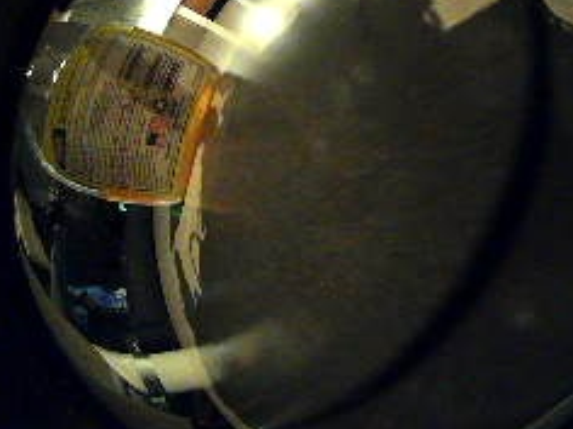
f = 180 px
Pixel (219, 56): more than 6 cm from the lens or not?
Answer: Yes.
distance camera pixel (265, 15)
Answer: I'd say 5.8 cm.
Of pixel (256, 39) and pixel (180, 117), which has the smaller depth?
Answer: Going with pixel (256, 39).
